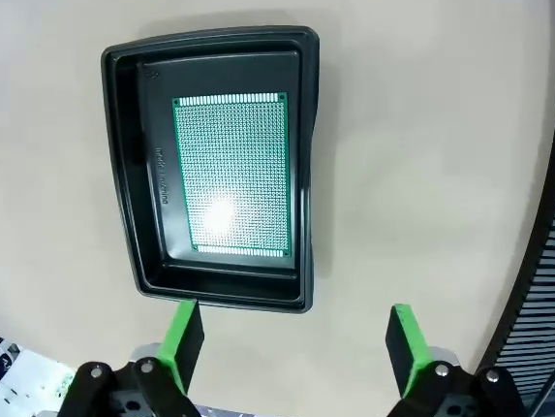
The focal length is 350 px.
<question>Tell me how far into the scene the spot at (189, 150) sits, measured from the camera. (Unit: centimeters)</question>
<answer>23.8</answer>
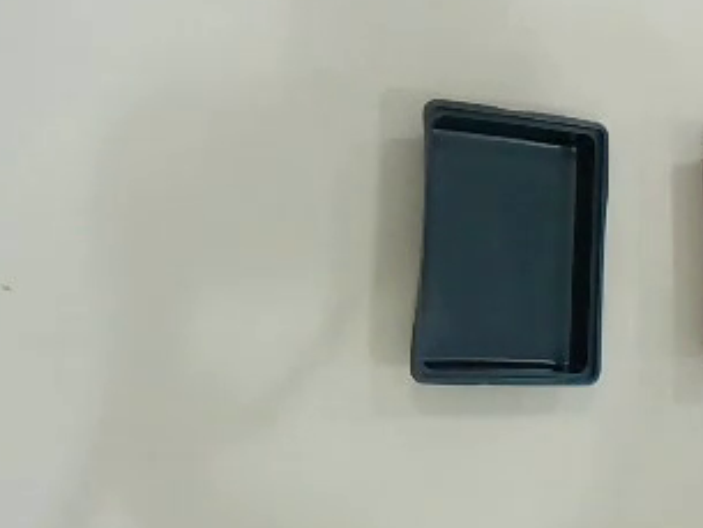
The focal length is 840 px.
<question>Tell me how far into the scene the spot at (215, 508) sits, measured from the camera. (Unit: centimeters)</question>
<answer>54.2</answer>
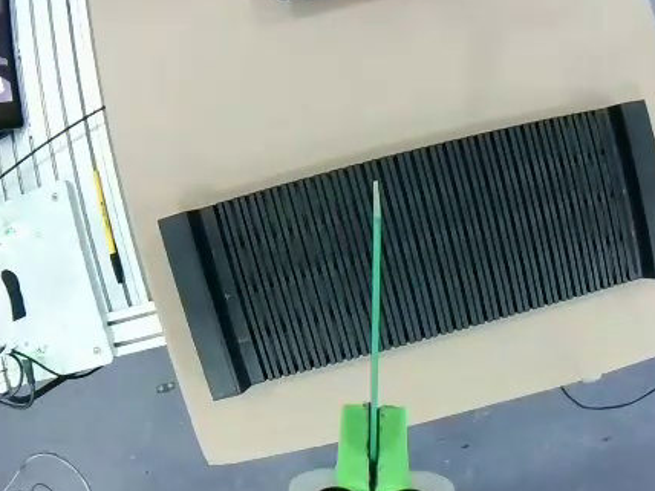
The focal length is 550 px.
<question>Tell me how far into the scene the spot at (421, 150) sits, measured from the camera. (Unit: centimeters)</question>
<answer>50.1</answer>
